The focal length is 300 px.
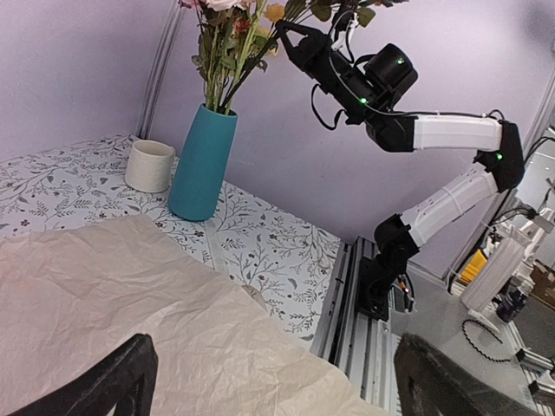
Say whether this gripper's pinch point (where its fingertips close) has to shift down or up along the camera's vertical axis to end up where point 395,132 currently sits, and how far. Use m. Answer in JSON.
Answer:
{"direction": "up", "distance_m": 0.158}

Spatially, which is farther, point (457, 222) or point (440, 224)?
point (457, 222)

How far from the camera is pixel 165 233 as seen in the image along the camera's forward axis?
1.607 feet

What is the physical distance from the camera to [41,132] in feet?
1.697

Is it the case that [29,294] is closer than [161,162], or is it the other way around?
[29,294]

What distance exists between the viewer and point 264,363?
0.314 m

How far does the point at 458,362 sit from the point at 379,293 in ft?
0.720

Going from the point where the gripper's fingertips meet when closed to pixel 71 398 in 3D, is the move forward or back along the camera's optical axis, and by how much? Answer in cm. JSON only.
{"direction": "back", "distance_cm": 4.4}

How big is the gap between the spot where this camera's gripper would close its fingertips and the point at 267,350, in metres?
0.270

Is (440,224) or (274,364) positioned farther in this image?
(440,224)

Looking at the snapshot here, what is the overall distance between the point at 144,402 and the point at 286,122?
0.722 meters

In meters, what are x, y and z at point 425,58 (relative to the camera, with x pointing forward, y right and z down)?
(0.586, 0.360, -0.349)

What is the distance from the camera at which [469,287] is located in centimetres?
64.2

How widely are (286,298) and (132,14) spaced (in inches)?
29.96

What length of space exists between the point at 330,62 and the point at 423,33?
1.267 feet

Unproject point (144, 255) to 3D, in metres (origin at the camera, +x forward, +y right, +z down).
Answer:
(0.420, -0.200, 0.078)

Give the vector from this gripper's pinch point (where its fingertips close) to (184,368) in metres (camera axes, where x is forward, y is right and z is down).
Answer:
(0.182, -0.098, 0.126)

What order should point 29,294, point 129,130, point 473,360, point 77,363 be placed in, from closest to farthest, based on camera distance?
point 77,363 → point 29,294 → point 473,360 → point 129,130

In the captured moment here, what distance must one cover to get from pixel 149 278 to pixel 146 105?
2.129 feet

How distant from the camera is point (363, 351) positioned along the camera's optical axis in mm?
404

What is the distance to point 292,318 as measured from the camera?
425 millimetres

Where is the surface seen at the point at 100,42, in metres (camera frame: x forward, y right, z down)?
(0.554, -0.422, -0.390)

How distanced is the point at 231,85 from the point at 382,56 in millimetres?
252

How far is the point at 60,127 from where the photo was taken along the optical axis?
1.863 ft

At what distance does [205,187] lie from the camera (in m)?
0.523

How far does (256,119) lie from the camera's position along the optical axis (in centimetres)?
76.3

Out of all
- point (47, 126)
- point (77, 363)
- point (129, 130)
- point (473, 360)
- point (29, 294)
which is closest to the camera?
point (77, 363)
